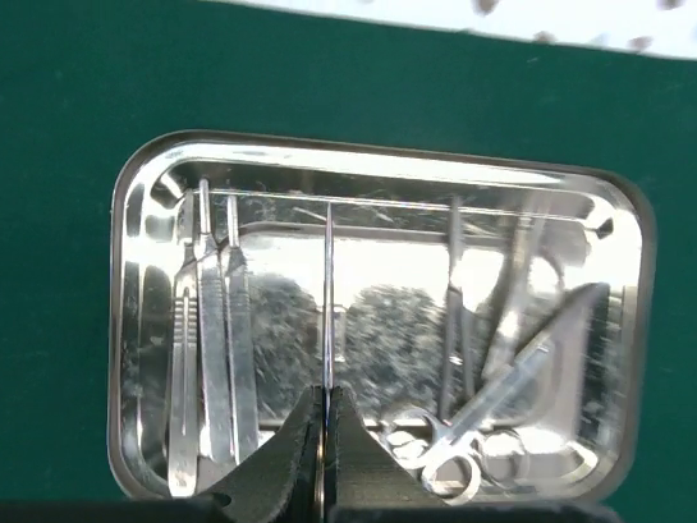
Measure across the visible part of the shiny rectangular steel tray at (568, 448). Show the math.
Physical size ~ 25.8 cm
Opposite edges: (112, 313), (645, 324)
Apparent size = sqrt((645 - 112)**2 + (324 - 313)**2) = 533 px
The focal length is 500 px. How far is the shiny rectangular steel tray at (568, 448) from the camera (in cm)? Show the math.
Distance from the camera = focal length * physical size / apparent size = 500 * 25.8 / 533 = 24.2 cm
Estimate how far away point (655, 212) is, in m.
0.25
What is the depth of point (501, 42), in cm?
23.6
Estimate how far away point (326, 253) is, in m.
0.23
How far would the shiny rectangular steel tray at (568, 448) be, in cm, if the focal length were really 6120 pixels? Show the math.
Distance from the camera = focal length * physical size / apparent size = 6120 * 25.8 / 533 = 296.2 cm
